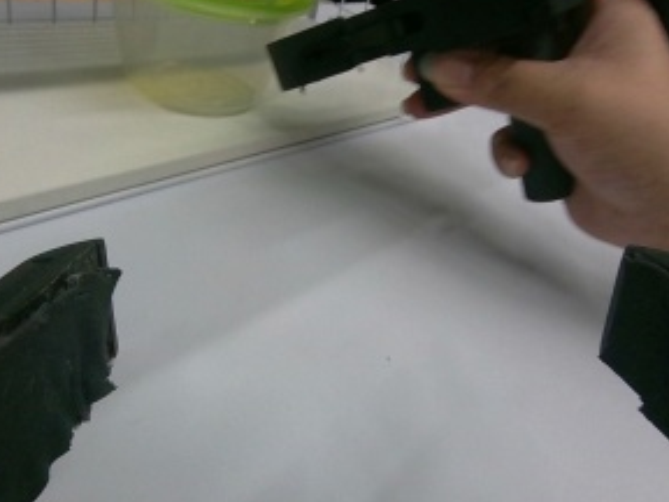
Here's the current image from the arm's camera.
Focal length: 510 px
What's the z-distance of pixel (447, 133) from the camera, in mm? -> 377 mm.
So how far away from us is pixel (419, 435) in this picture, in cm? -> 17.1 cm.
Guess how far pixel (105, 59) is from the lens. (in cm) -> 28.1 cm.
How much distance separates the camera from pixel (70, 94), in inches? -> 9.5 in.
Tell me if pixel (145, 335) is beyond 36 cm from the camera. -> Nope.
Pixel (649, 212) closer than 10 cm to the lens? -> Nope.
